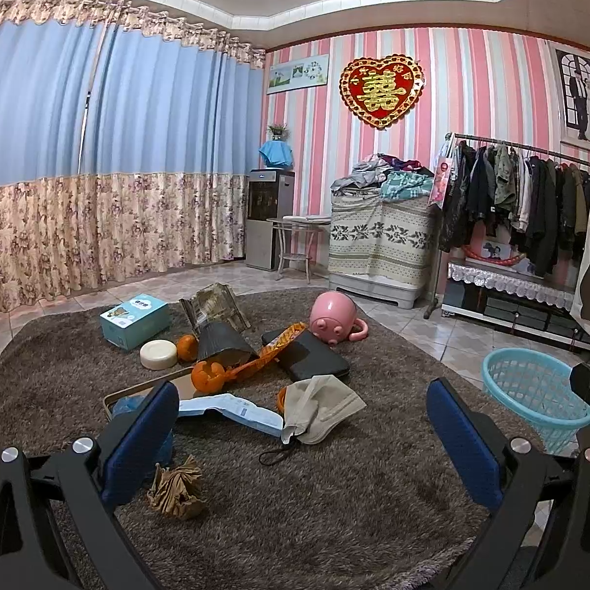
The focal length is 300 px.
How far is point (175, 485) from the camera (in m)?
0.190
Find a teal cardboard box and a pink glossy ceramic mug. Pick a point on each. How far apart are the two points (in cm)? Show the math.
Teal cardboard box: at (138, 318), depth ≈ 44.7 cm
Pink glossy ceramic mug: at (334, 323), depth ≈ 50.0 cm
Offset across the image ≈ 32.2 cm
Depth offset = 50.0 - 44.7 = 5.3 cm
Straight-line distance = sqrt(offset across the image^2 + depth offset^2) = sqrt(32.2^2 + 5.3^2) = 32.6 cm
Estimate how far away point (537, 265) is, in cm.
155.3
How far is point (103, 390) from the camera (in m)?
0.333
